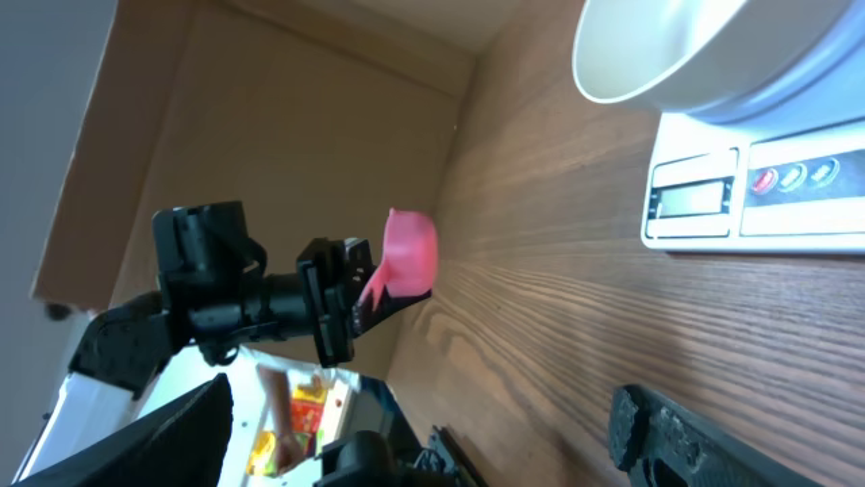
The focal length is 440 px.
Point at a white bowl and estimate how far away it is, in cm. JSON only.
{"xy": [734, 53], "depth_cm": 20.5}
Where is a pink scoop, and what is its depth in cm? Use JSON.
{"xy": [407, 271], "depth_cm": 34.1}
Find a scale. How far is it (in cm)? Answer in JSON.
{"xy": [754, 184], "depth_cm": 24.6}
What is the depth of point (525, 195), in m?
0.57
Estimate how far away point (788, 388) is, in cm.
21.9
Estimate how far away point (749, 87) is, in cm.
22.9
